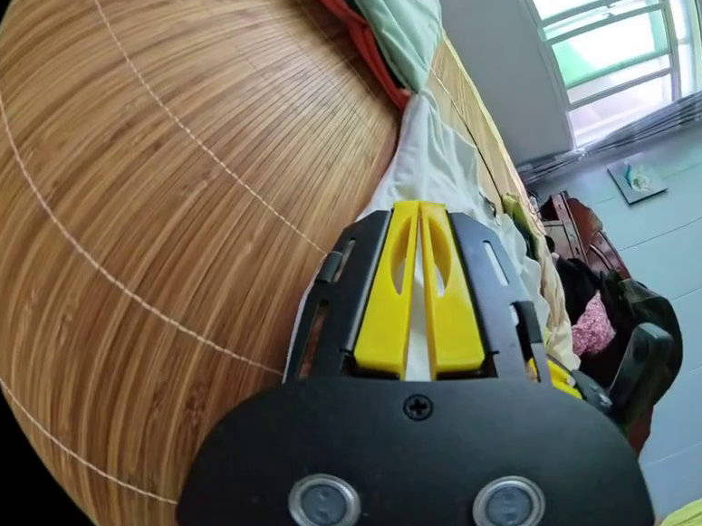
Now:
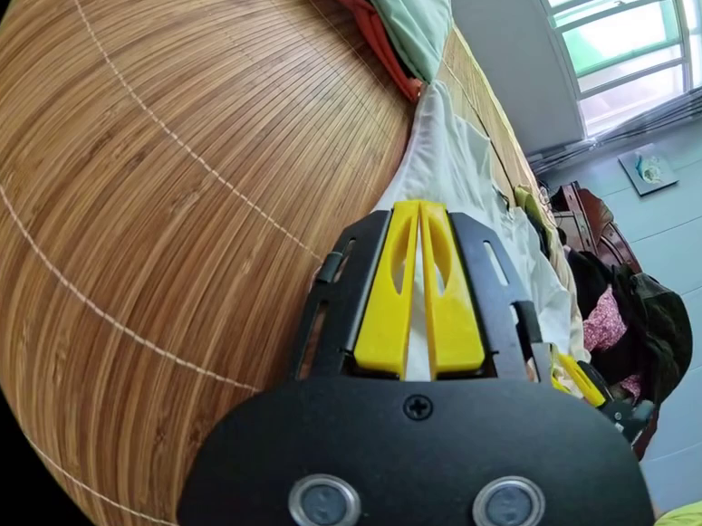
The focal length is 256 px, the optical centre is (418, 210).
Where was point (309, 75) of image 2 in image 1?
[306, 83]
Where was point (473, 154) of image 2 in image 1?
[460, 161]
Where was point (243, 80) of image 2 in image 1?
[247, 85]
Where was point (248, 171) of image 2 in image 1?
[251, 165]
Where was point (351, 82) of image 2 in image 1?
[344, 91]
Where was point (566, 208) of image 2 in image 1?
[555, 217]
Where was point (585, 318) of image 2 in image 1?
[574, 323]
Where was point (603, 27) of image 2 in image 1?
[592, 39]
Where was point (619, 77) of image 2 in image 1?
[608, 88]
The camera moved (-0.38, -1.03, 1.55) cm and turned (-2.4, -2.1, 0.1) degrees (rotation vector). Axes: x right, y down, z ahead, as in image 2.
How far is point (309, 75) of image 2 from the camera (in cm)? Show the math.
In image 1: (306, 83)
Lens distortion: too large to triangulate
Estimated depth ≈ 16.1 cm
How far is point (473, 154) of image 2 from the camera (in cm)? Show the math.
In image 1: (460, 161)
Lens distortion: small
Corrected for the turn = (460, 161) rotated by (2.4, 2.1, -0.1) degrees = (470, 149)
Parallax in y = 149 - 154 = -5 px, too small to triangulate
Estimated depth ≈ 41.3 cm
